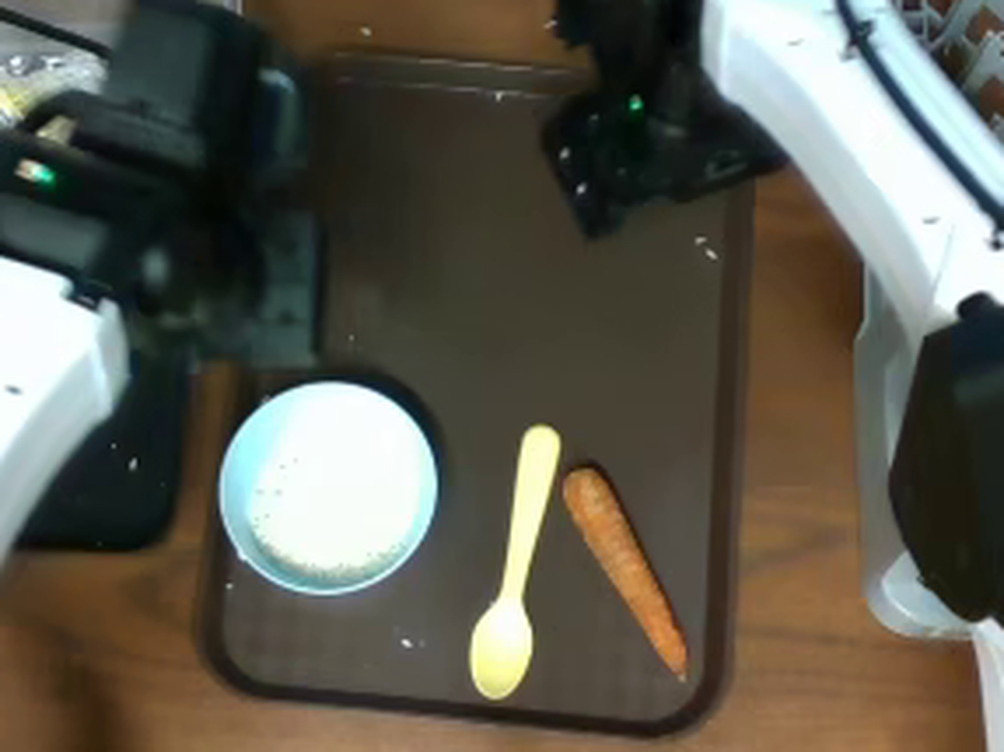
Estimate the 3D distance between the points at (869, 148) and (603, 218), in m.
0.26
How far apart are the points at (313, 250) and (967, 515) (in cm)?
29.8
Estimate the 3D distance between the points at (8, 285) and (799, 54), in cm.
29.7
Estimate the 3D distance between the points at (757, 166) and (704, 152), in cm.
4.5
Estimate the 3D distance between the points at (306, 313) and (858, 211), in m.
0.24
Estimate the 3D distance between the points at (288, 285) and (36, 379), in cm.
21.8
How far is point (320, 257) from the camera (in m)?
0.69
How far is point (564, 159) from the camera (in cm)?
82.0
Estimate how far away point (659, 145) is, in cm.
77.2
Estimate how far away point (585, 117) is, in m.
0.81
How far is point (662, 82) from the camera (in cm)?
72.3
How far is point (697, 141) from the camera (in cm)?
76.2
